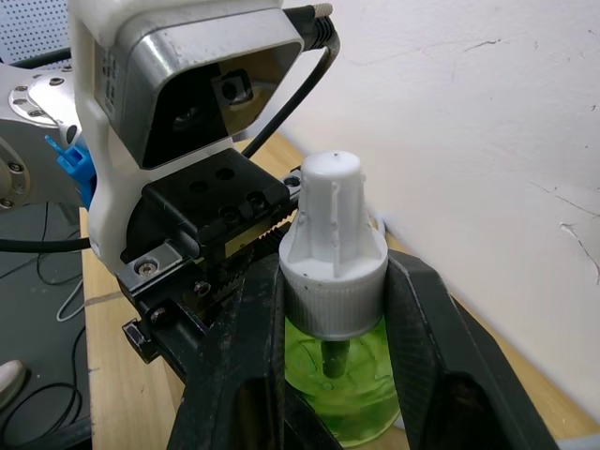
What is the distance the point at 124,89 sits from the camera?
8.0cm

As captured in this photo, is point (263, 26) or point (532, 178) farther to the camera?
point (532, 178)

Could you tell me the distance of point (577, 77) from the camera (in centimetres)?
19.9

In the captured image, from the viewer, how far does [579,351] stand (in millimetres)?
248

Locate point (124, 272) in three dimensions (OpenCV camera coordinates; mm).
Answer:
(-52, 13, 108)

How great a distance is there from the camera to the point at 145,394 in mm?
266

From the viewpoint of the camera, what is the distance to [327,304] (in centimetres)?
8.2

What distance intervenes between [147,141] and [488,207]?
0.868 ft

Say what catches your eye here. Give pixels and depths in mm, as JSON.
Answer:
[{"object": "ribbed white cap", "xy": [332, 244], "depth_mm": 80}]

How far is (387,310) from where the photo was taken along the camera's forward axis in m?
0.089

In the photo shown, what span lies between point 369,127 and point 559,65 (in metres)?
0.205

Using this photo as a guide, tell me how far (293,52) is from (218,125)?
0.120ft

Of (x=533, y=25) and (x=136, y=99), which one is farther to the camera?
(x=533, y=25)

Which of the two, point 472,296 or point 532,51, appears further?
point 472,296

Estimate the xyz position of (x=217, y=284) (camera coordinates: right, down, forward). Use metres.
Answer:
(-0.028, 0.019, 0.122)

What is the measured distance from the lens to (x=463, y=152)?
0.289 meters

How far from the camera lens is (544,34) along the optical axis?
207mm

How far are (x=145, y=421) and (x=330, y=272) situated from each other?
0.239 meters
